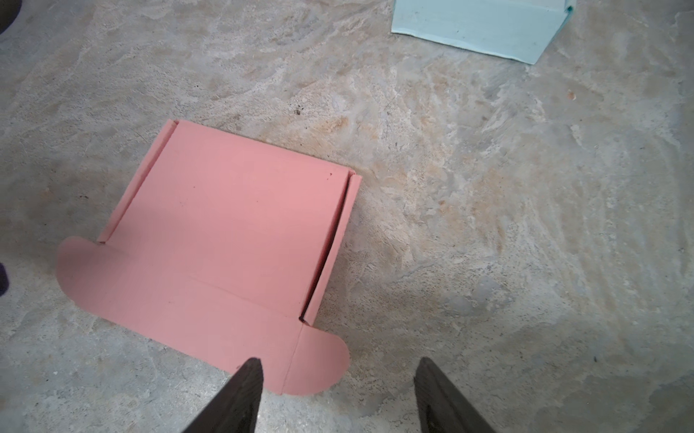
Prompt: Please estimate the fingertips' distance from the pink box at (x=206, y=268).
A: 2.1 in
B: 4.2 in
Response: B

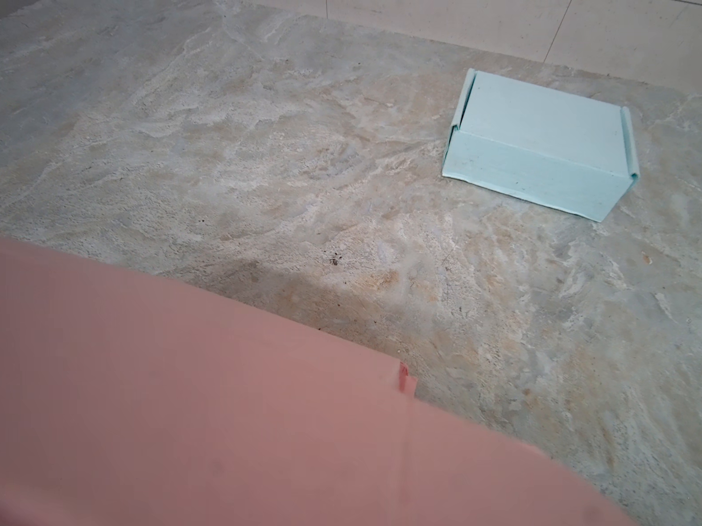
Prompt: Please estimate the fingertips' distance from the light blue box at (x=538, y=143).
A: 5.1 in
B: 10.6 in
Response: B

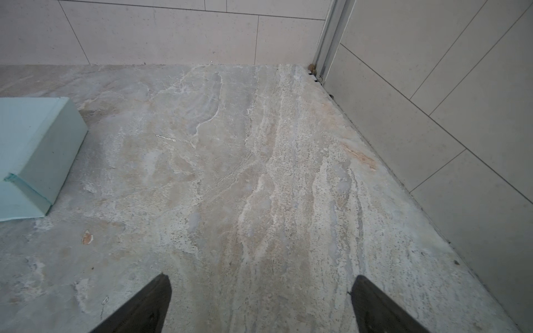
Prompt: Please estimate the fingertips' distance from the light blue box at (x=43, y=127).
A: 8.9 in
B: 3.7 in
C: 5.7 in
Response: A

